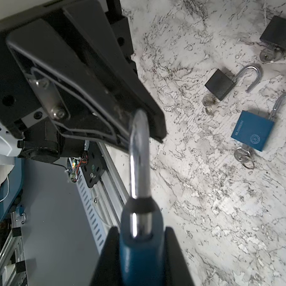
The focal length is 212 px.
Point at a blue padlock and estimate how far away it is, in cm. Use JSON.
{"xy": [140, 264], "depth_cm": 6.2}
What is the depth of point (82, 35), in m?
0.101
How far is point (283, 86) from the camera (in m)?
0.241
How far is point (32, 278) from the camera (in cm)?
61.6
